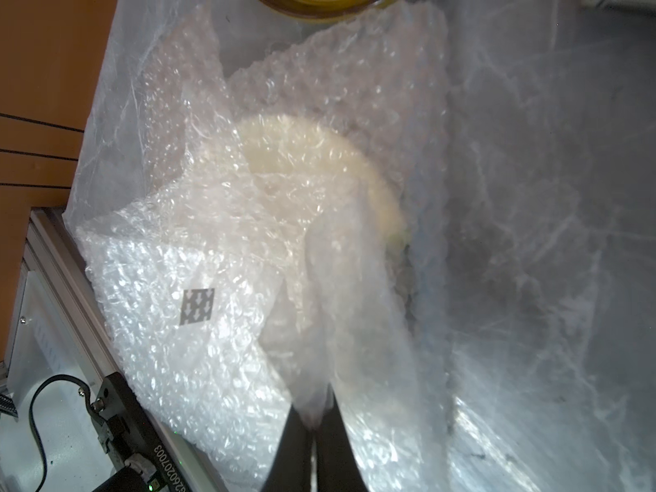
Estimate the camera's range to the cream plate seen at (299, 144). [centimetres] That's 12.6 cm.
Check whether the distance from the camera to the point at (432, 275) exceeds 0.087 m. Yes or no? Yes
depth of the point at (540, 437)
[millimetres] Depth: 115 mm.
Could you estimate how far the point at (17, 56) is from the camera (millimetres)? I'd estimate 227 mm.
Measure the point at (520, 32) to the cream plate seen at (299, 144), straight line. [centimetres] Estimated: 9.2 cm.
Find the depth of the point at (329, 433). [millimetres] Looks like 71 mm.
